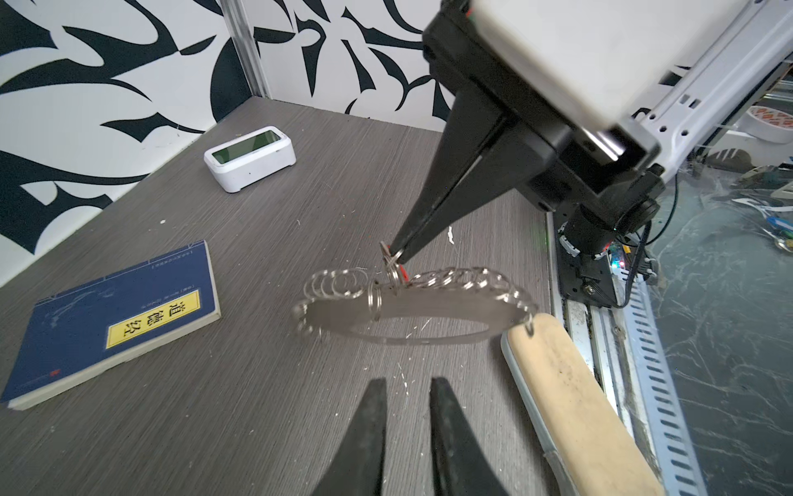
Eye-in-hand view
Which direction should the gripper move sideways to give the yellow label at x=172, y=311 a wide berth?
Right
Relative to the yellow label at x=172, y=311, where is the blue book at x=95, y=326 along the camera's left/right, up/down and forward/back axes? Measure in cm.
7.4cm left, 1.2cm down, 1.6cm back
